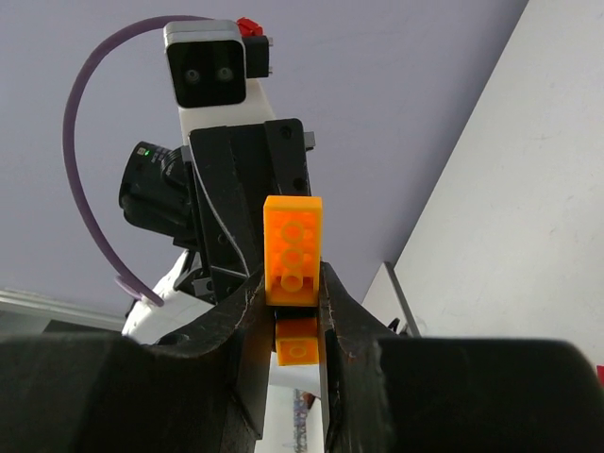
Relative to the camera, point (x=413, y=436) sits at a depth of 29 mm.
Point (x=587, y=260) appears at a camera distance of 360 mm.
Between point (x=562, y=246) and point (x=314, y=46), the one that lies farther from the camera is point (x=314, y=46).
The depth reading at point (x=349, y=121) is 680 mm.
